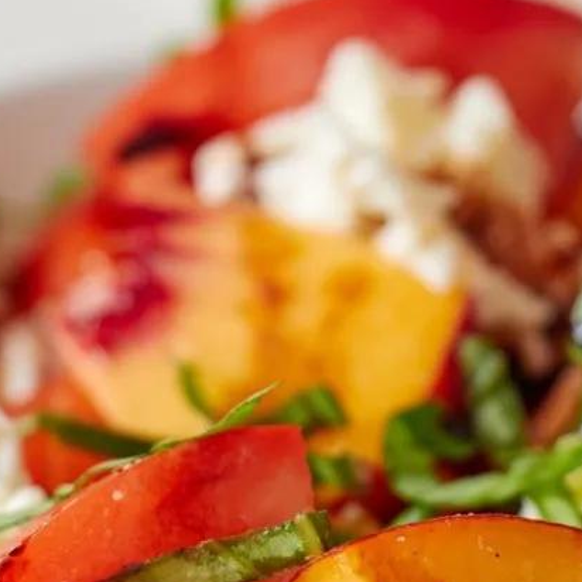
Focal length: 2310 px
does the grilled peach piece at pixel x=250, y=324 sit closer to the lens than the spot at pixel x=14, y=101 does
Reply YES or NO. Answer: YES.
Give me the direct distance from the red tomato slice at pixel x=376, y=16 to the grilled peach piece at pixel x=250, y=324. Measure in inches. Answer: 2.1 inches.
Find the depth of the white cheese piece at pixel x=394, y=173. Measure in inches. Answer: 10.2 inches.
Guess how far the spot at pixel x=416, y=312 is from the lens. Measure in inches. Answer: 10.0 inches.
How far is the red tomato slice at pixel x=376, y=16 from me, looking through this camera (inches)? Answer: 11.4 inches.
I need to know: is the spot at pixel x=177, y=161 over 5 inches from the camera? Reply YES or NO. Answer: YES.
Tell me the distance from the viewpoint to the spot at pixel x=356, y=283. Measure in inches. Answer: 10.2 inches.
